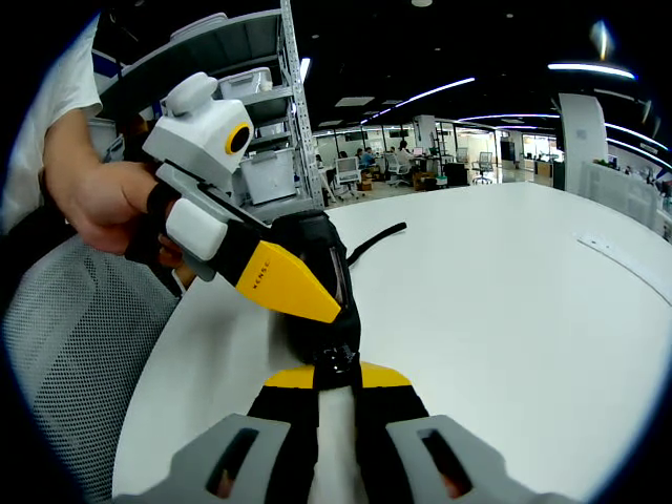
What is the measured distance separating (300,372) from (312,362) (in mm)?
36

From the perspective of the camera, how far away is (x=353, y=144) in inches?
212.26

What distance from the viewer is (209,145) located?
113 millimetres

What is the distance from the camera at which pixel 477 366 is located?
0.103m

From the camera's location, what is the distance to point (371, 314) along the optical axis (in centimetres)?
17.1

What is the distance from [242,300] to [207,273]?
0.392ft

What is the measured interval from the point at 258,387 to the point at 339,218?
36.9cm

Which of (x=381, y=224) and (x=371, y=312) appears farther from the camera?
(x=381, y=224)

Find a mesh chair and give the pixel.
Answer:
(72, 348)

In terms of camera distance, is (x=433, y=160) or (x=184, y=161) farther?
(x=433, y=160)

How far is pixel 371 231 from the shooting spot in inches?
13.56

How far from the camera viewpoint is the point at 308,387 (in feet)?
0.264

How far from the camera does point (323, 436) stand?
86mm

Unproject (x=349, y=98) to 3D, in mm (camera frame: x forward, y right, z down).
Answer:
(4173, 222, -3743)

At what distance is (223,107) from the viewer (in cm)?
11.3

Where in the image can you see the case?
[317, 275]

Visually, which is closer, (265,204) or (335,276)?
(335,276)

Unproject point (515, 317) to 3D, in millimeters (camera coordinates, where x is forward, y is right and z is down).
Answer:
(127, 134, 45)

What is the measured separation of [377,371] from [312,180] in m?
0.918
